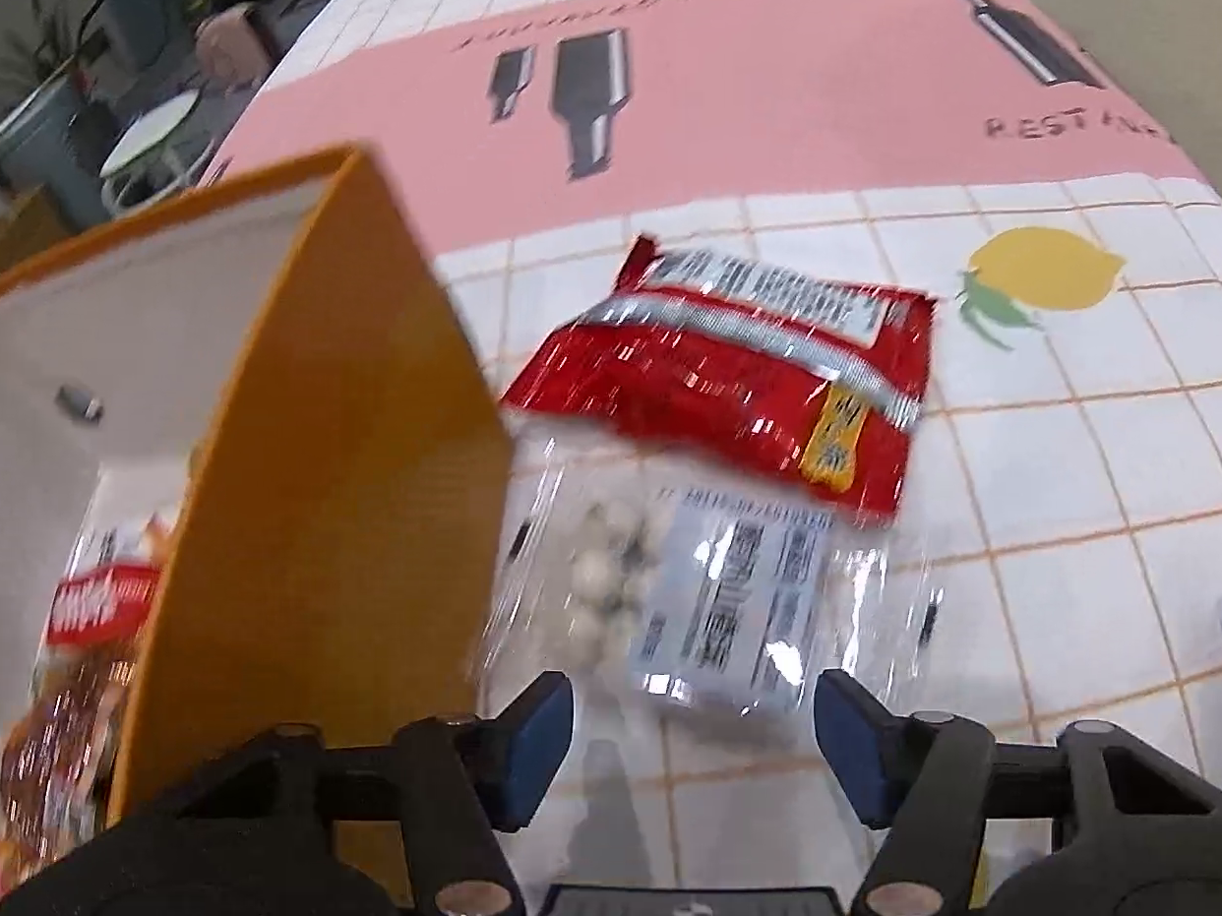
length estimate for the red snack bag near (799, 377): 107 mm
camera range to the red snack bag near (799, 377): 201 mm
